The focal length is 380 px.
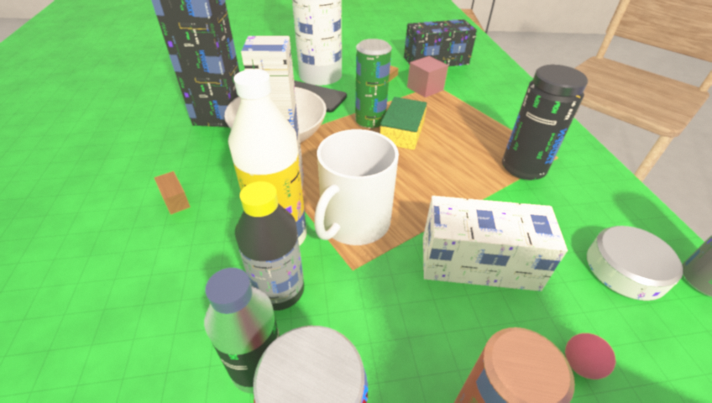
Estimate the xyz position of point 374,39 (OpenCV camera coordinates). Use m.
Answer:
(0.029, -0.248, 0.586)

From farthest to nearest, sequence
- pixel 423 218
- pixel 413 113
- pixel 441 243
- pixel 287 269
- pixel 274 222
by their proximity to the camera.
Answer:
pixel 413 113 → pixel 423 218 → pixel 441 243 → pixel 287 269 → pixel 274 222

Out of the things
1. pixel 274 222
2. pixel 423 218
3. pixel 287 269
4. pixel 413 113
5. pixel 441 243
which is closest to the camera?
pixel 274 222

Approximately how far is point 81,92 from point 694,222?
211.4cm

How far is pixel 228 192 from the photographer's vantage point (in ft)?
1.745

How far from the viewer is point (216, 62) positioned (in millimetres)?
568

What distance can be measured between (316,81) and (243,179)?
1.417ft

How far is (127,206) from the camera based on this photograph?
50.9cm

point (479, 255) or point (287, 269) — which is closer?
point (287, 269)

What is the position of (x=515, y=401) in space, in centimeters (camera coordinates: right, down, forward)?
(9.1, 11.4, 21.8)

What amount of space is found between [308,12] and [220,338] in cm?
58.1

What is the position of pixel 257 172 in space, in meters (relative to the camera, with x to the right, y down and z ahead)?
(-0.095, -0.028, 0.369)

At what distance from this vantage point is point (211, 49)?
55.4 centimetres

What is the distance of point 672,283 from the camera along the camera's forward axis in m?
0.398

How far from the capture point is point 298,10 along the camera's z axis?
26.62 inches

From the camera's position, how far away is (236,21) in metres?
1.006

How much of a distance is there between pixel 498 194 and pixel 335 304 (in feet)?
0.933

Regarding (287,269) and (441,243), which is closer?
(287,269)

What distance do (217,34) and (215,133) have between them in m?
0.156

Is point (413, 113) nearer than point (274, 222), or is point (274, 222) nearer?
point (274, 222)

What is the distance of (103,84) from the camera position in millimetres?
749

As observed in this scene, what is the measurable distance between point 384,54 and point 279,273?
366 mm

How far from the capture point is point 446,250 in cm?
39.5
